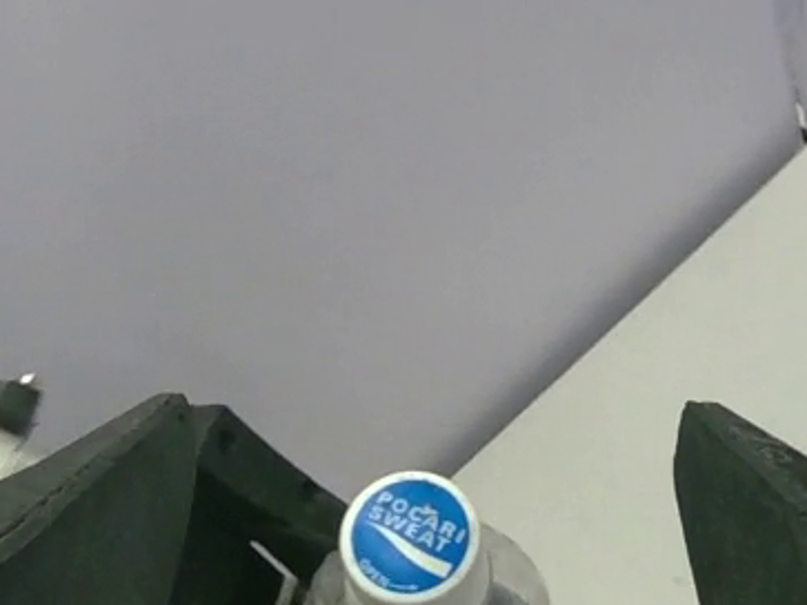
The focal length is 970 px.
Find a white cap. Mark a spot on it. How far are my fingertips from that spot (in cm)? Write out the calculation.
Where the fingertips would meet: pixel (431, 408), depth ≈ 14.9 cm
White cap: pixel (414, 563), depth ≈ 19.3 cm
Forward = object depth - fingertip depth = 19.3 - 14.9 = 4.4 cm
Right of the fingertips ≈ -0.4 cm
Down from the fingertips ≈ 3.7 cm
Total distance = √(forward² + right² + down²) = √(4.4² + (-0.4)² + 3.7²) = 5.8 cm
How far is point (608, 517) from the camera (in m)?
0.761
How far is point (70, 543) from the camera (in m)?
0.102
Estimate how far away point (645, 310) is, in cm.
91.0
